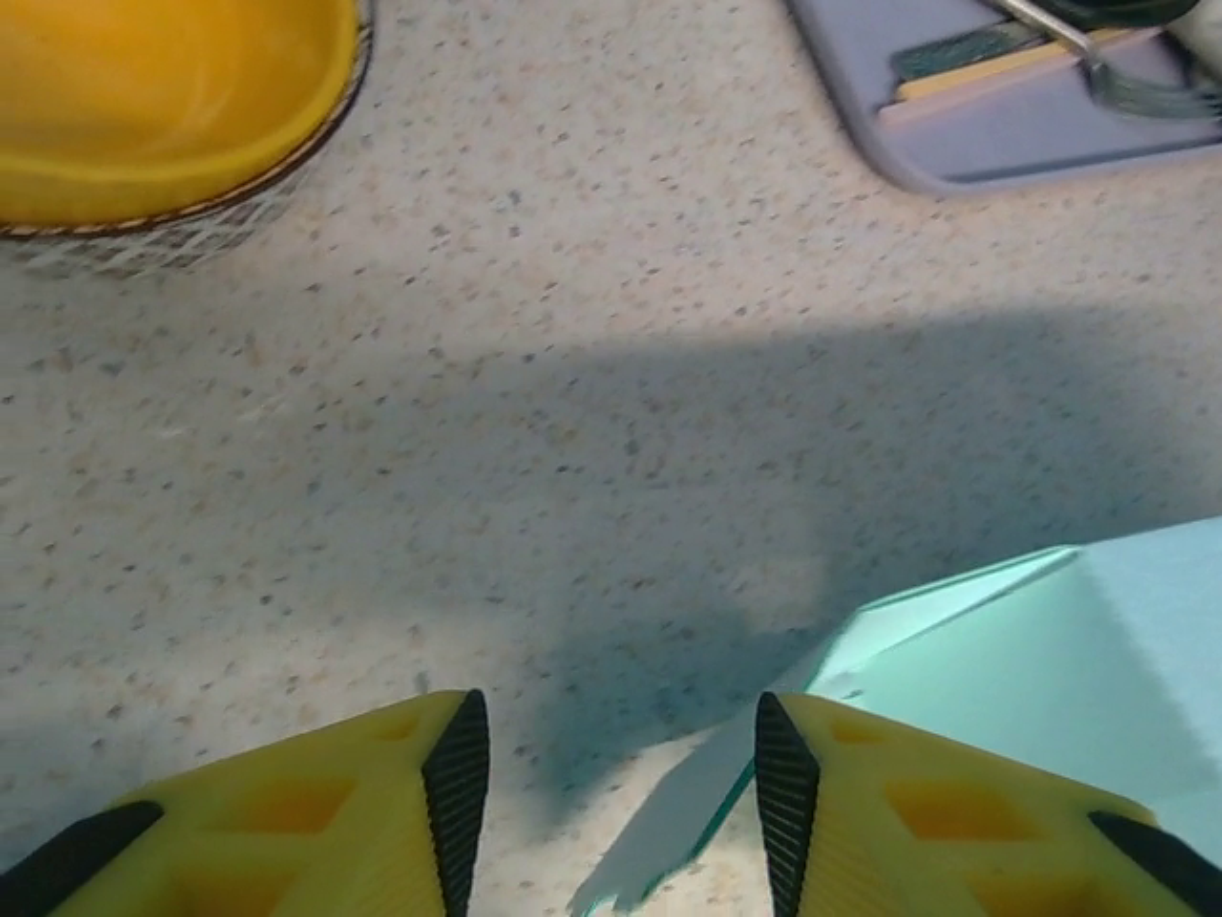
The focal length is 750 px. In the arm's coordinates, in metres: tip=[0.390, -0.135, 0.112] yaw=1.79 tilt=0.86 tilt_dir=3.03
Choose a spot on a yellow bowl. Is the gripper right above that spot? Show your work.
Yellow bowl: at (142, 106)
Going straight down, the gripper lands at: (481, 718)
Gap right in the picture ≈ -0.086 m
Gap up in the picture ≈ 0.124 m
Picture right, in the arm's axes = (cos(yaw), sin(yaw)) = (cos(1.79), sin(1.79)) = (-0.217, 0.976)
Picture up, in the arm's axes = (-sin(yaw), cos(yaw)) = (-0.976, -0.217)
Move = gap right * picture right + gap up * picture up = -0.086 * (-0.217, 0.976) + 0.124 * (-0.976, -0.217) = (-0.102, -0.111) m
Goal = tip + move = (0.390, -0.135) + (-0.102, -0.111) = (0.288, -0.246) m
Distance to move = sqrt((-0.102)^2 + (-0.111)^2) = 0.151 m
Lined up (within 0.02 m)? 0.151 >= 0.02, so no
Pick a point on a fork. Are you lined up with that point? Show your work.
Fork: at (1117, 90)
Going straight down, the gripper lands at: (481, 718)
Gap right in the picture ≈ 0.272 m
Gap up in the picture ≈ 0.268 m
Picture right, in the arm's axes = (cos(yaw), sin(yaw)) = (cos(1.79), sin(1.79)) = (-0.217, 0.976)
Picture up, in the arm's axes = (-sin(yaw), cos(yaw)) = (-0.976, -0.217)
Move = gap right * picture right + gap up * picture up = 0.272 * (-0.217, 0.976) + 0.268 * (-0.976, -0.217) = (-0.321, 0.207) m
Goal = tip + move = (0.390, -0.135) + (-0.321, 0.207) = (0.069, 0.072) m
Distance to move = sqrt((-0.321)^2 + 0.207^2) = 0.382 m
Lined up (within 0.02 m)? 0.382 >= 0.02, so no
